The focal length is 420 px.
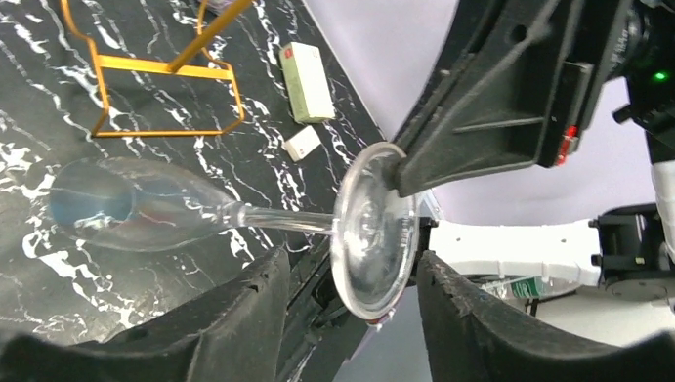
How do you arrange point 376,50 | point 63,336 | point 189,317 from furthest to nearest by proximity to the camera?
point 376,50
point 63,336
point 189,317

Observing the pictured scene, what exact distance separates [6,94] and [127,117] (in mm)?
100

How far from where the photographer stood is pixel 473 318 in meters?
0.080

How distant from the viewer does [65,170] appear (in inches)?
15.75

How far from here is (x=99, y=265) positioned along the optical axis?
0.400m

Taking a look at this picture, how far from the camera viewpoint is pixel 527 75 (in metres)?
0.189

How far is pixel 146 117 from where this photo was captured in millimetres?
468

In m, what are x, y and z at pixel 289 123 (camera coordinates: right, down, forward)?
(-0.069, -0.098, 0.623)

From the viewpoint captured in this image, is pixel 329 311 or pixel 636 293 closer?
pixel 636 293

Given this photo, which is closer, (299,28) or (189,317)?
(189,317)

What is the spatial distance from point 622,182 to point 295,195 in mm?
536

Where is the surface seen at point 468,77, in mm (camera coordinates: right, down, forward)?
(55, -48, 176)

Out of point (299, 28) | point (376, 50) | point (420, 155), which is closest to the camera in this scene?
point (420, 155)

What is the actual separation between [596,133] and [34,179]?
73.3 centimetres

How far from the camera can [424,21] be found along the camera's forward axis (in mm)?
680

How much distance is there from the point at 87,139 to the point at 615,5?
1.433 ft

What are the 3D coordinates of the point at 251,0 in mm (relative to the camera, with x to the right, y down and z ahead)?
(-70, -156, 352)

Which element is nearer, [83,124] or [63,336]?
[63,336]

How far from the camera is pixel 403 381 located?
667 mm

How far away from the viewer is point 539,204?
769mm

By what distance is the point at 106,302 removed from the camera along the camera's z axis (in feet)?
1.304

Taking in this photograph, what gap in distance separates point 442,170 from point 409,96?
605mm

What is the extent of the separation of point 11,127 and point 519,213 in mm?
769
